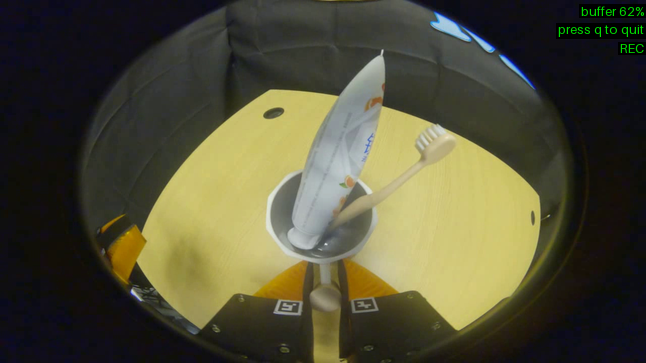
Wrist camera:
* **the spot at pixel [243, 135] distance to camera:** 33.3cm
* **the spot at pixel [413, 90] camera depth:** 29.3cm
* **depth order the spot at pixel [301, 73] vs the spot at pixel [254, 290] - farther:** the spot at pixel [301, 73]
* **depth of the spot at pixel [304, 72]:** 40.9cm
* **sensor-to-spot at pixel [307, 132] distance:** 30.6cm
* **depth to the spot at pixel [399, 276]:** 17.0cm
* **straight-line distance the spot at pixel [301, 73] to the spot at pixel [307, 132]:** 36.2cm
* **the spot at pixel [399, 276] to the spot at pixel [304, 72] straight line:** 65.6cm
